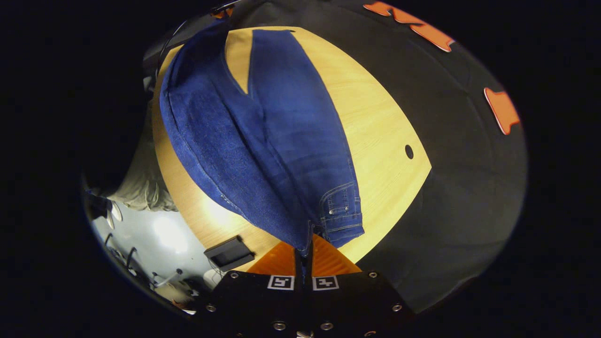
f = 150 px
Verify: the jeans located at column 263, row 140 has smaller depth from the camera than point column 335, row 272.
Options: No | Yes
No

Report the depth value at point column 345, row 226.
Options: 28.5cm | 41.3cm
28.5cm

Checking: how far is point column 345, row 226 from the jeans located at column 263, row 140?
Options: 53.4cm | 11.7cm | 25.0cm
25.0cm

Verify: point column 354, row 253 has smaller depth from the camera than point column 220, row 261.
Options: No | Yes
No

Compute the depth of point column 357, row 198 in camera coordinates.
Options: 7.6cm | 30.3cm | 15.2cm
30.3cm

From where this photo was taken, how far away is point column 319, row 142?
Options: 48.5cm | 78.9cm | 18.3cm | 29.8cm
29.8cm

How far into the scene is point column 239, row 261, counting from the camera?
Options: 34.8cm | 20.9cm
20.9cm

